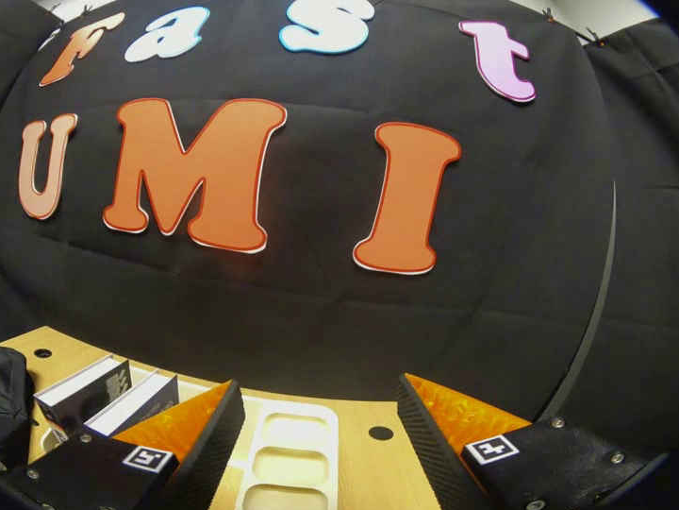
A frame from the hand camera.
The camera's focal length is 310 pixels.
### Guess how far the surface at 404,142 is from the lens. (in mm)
496 mm

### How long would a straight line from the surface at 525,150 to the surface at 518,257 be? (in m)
0.258 m

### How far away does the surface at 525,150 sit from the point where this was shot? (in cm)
52.4 cm

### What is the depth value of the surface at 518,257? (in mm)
576 mm

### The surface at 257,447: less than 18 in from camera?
yes

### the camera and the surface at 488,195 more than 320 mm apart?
yes

